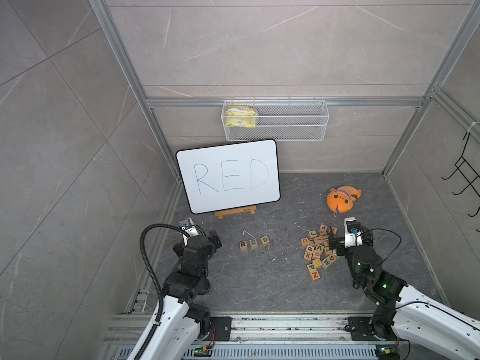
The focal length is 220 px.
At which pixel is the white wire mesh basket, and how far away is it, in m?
(307, 124), 0.901 m
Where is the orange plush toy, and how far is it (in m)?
(340, 200), 1.009 m
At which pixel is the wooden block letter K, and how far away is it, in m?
(307, 257), 0.890 m
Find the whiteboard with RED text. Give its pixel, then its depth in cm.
(215, 178), 94.6 cm
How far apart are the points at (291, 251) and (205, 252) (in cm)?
44.4
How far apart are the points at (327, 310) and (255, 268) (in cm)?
31.0
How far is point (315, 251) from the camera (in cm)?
91.0
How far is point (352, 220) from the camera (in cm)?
65.8
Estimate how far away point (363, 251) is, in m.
0.585
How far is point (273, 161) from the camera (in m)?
0.953
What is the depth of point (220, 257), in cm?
91.9
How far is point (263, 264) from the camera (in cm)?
90.2
